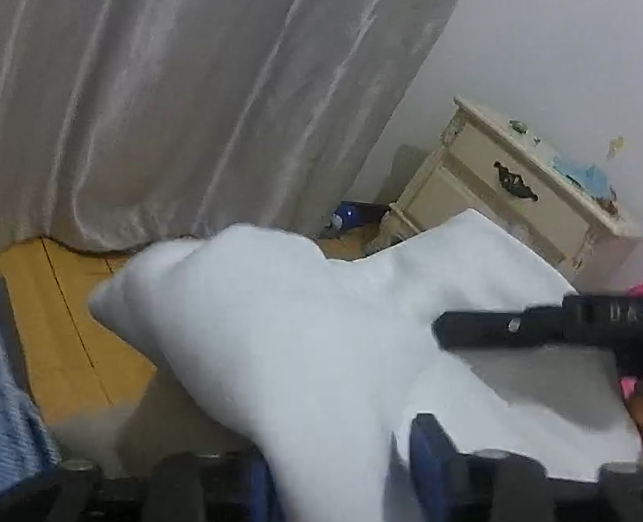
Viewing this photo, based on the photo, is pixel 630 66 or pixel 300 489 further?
pixel 630 66

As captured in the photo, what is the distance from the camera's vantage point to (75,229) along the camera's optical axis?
3.805 ft

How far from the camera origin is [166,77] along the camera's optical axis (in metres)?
1.068

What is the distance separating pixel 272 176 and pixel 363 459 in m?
1.221

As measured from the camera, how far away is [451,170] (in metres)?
1.578

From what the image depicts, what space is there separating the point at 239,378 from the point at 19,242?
1.222m

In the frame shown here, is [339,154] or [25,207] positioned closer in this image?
[25,207]

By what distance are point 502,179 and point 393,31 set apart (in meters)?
0.468

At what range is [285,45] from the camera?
1.189 m

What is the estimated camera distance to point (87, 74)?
100.6 cm

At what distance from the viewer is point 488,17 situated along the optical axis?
1476mm

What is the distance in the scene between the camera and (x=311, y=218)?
1484mm

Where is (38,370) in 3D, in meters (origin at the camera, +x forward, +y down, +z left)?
(1.006, 0.192, 0.520)

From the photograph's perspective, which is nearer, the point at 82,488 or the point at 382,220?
the point at 82,488

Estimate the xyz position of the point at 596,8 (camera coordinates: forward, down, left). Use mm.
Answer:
(1506, -741, -778)

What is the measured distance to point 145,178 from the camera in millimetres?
1191

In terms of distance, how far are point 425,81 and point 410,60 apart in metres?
0.191

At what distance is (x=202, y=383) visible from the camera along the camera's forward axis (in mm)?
144

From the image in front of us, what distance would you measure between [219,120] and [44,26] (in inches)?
16.56

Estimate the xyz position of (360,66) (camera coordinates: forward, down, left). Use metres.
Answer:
(1.253, -0.418, -0.081)

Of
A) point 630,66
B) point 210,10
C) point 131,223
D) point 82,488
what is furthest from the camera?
point 630,66

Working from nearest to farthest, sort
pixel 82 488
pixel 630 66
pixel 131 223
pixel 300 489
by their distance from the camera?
1. pixel 82 488
2. pixel 300 489
3. pixel 131 223
4. pixel 630 66

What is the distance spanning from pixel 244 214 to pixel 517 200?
65.7 centimetres
